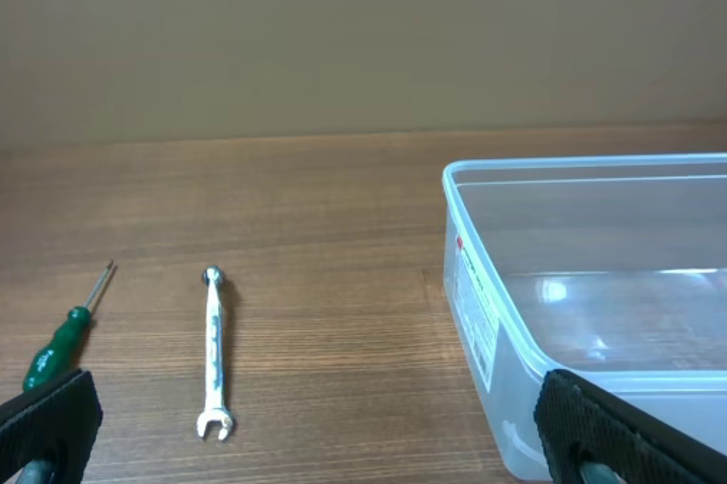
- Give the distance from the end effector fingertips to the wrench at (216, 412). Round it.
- It measures 20 cm.
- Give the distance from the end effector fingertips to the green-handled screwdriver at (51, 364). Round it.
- It measures 27 cm.
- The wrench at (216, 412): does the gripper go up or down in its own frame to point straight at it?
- You'd move down.
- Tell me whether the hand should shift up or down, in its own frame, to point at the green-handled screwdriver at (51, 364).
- Move the gripper down.
